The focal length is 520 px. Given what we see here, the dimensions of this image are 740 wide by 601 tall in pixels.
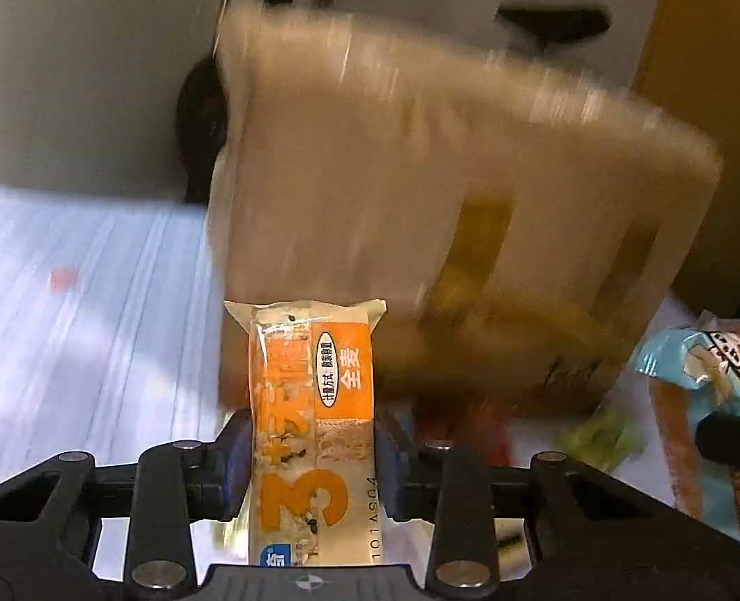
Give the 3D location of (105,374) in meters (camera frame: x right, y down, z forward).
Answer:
(-0.174, 0.050, 0.309)

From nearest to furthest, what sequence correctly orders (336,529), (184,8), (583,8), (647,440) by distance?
(336,529) → (647,440) → (583,8) → (184,8)

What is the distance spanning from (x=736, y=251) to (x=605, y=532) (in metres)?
0.800

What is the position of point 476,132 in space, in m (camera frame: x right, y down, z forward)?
(0.050, -0.076, 0.226)

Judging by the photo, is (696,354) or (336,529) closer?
(336,529)

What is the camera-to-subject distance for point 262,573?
60mm

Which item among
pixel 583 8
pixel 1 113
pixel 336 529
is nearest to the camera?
pixel 336 529

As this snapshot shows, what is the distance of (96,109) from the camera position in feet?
3.788

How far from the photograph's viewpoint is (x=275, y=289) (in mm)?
257

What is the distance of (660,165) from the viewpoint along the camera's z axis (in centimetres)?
25.6

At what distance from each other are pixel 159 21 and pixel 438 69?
1.345 meters

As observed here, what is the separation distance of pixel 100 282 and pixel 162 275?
53 mm

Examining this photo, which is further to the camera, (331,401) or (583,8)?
(583,8)

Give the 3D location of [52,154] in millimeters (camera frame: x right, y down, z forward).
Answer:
(-788, -371, 1090)

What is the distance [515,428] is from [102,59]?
50.65 inches

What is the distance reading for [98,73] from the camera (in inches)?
43.60

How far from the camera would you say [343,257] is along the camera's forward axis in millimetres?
253

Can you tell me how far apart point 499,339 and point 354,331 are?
0.180 m

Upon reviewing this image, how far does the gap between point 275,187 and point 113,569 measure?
20.2 cm

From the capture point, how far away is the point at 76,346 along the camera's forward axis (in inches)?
12.62

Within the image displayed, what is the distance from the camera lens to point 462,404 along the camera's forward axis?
0.342 m

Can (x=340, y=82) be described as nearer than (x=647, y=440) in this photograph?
Yes

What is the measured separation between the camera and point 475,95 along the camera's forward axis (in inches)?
8.45
